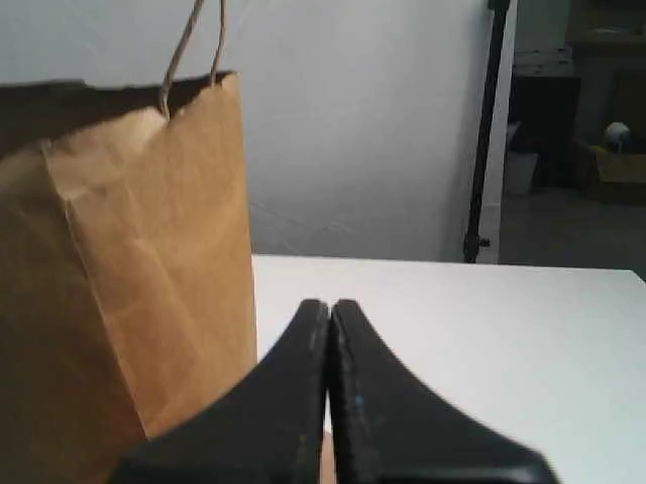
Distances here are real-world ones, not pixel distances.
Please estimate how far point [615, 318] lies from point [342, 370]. ~592 mm
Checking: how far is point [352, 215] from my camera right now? ~973 mm
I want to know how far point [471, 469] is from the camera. ~51 mm
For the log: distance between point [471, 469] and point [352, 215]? ~924 mm
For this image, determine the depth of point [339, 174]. ~945 mm
